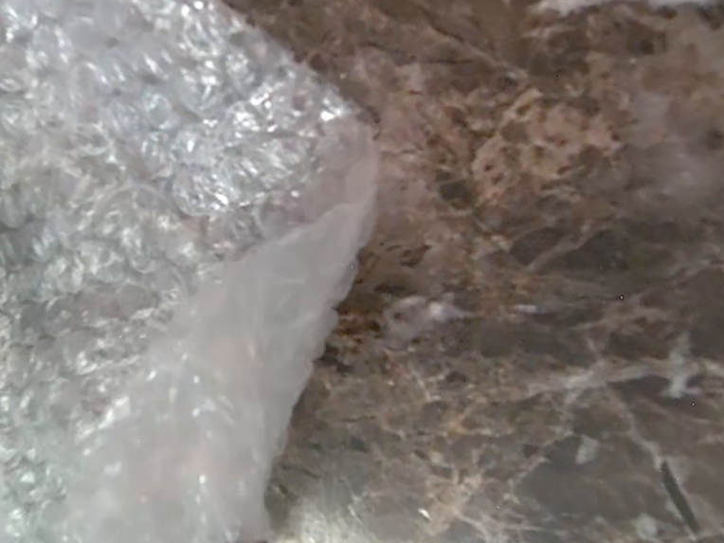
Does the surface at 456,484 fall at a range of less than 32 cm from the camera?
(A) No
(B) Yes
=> B
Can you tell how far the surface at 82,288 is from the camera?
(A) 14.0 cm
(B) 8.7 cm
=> A
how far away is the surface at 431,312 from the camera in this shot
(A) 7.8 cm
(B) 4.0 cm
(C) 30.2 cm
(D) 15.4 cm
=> D
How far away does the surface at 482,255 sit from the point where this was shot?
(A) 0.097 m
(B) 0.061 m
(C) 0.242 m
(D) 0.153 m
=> D
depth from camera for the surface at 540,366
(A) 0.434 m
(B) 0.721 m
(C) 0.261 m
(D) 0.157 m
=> D
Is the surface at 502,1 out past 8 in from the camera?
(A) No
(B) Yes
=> A
